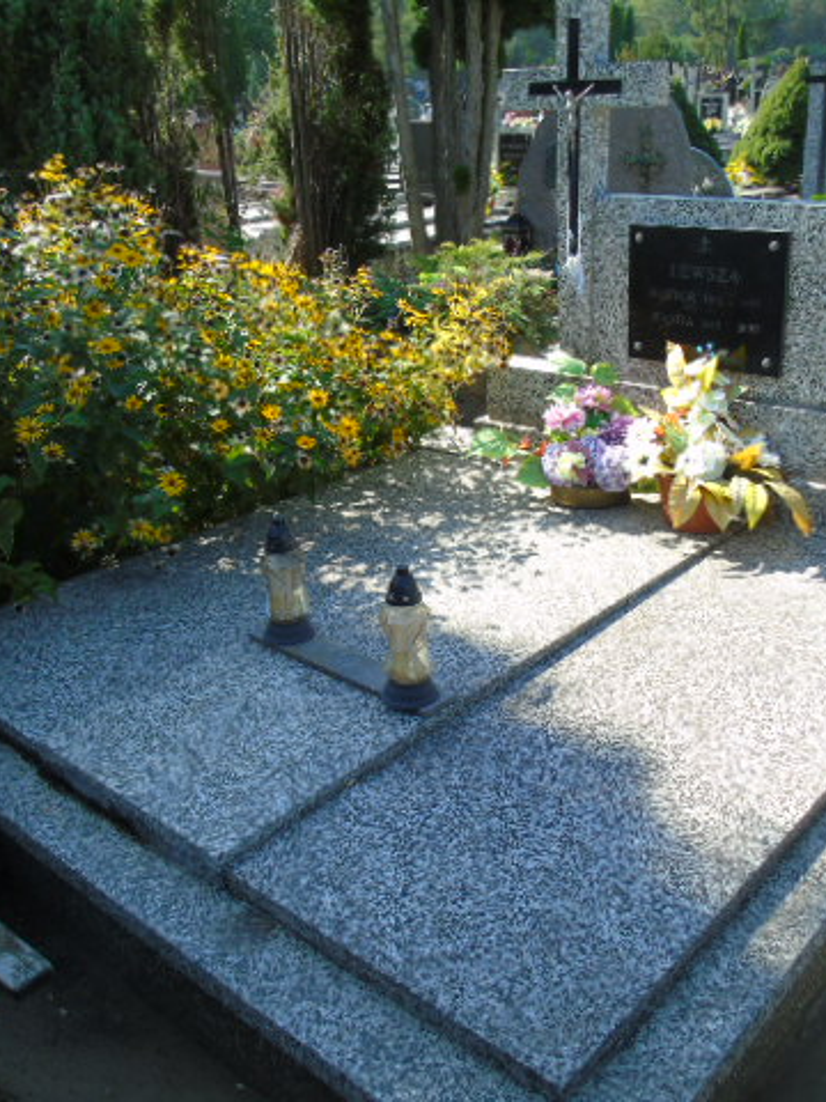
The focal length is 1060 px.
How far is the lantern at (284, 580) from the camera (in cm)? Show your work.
Opposite edges: (279, 514), (282, 647)
Real size: about 30.9 cm
Size in the image = sqrt((282 - 279)^2 + (647 - 514)^2) = 133 px
Distance = focal length * real size / size in the image = 1060 * 30.9 / 133 = 246.3 cm
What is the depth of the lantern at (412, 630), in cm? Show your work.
Opposite edges: (407, 565), (408, 713)
Real size: about 26.5 cm
Size in the image = sqrt((408 - 407)^2 + (713 - 565)^2) = 148 px
Distance = focal length * real size / size in the image = 1060 * 26.5 / 148 = 189.8 cm
